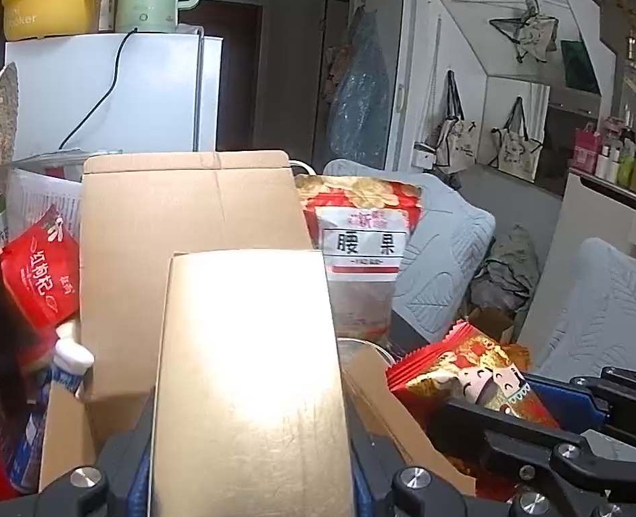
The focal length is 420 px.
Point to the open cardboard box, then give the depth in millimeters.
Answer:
(180, 225), 377 millimeters

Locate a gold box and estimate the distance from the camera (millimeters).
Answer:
[251, 441], 82 millimeters

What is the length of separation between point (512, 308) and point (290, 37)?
2.70 meters

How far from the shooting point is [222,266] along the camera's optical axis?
0.11m

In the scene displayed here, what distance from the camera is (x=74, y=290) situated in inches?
14.47

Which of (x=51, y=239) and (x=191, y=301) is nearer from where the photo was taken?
(x=191, y=301)

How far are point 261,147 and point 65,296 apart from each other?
3519 mm

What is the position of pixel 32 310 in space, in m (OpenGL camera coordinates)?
(-0.216, -0.037, -0.261)

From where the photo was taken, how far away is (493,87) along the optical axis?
2.13 meters

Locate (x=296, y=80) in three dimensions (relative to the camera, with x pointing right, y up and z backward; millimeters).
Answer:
(-132, 1459, -3192)

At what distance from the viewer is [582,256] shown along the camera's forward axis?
2.211ft

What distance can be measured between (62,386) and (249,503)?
253mm

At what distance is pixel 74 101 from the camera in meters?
0.74

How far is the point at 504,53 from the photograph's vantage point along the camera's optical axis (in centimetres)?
208.2

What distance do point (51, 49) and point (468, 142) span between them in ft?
6.62

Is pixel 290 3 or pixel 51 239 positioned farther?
pixel 290 3

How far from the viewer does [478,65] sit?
2.04 metres

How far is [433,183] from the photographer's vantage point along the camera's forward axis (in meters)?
0.82

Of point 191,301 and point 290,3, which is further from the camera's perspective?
point 290,3
